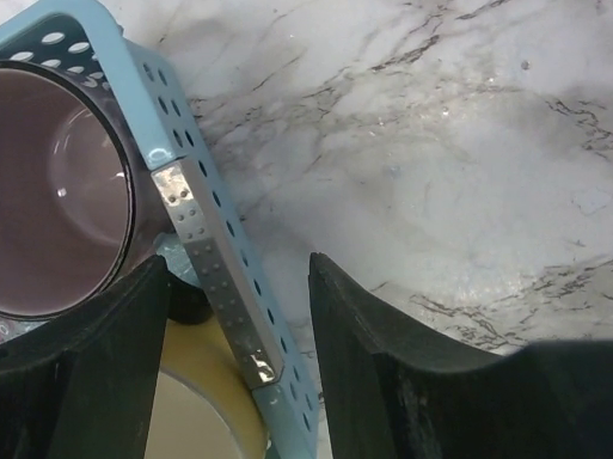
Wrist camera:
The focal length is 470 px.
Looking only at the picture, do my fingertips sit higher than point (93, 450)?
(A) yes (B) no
A
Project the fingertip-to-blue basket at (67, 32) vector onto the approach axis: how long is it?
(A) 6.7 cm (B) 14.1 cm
A
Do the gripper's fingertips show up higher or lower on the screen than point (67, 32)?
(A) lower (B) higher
A
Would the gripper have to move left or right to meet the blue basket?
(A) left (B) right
A
